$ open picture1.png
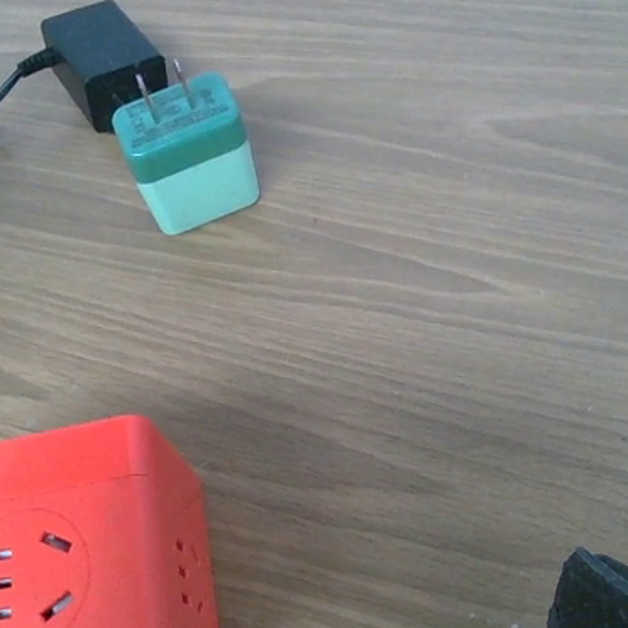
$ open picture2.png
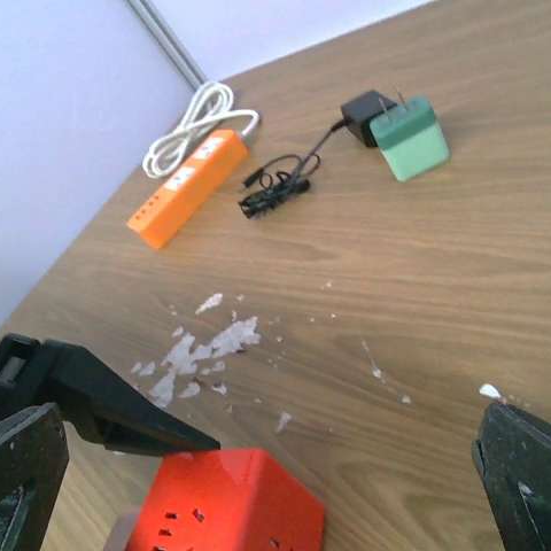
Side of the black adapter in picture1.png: left.
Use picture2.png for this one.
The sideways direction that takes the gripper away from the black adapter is left.
